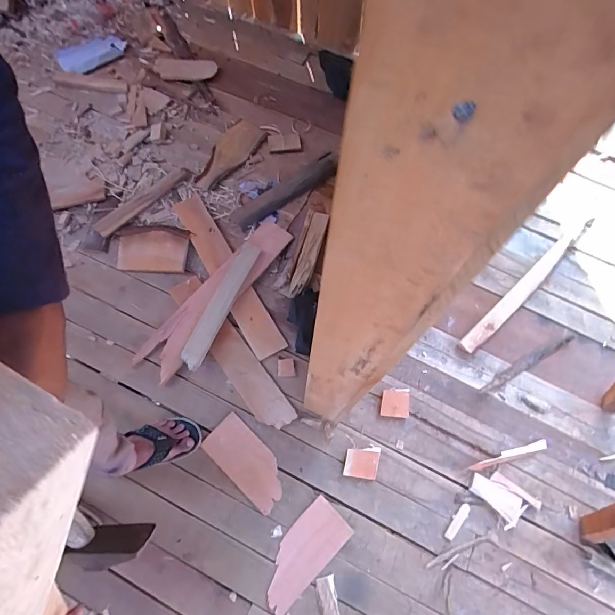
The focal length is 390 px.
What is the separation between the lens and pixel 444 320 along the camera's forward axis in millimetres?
1160

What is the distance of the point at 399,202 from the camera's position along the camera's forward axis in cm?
21.2

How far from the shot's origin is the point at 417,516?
970 millimetres

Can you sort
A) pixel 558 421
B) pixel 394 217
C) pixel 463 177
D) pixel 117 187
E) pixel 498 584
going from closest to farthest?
pixel 463 177
pixel 394 217
pixel 498 584
pixel 558 421
pixel 117 187

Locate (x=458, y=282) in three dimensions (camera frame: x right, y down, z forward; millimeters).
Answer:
(98, -16, 255)

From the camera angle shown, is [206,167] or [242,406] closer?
[242,406]

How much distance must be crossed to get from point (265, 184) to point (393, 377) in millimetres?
770

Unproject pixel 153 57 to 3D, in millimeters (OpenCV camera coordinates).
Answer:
(-640, -1036, 1627)

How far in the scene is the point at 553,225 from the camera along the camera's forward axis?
130.3 centimetres

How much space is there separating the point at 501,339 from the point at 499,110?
3.761 ft

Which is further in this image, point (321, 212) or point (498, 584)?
point (321, 212)

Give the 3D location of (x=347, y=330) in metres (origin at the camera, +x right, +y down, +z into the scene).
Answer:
(0.042, 0.025, 0.417)

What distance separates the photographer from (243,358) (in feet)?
3.620

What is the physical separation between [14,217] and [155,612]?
980mm

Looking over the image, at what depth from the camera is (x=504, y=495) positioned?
0.992 metres

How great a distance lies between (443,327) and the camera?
116.4 cm

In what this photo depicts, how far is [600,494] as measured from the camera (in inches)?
40.13

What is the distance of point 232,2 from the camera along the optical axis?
178.9 cm

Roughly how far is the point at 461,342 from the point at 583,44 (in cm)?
109.8

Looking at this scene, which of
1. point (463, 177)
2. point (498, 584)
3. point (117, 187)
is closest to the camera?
point (463, 177)

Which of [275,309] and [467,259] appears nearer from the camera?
[467,259]

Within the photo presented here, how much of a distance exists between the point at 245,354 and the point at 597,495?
996 mm

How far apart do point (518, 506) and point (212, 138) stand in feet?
4.897
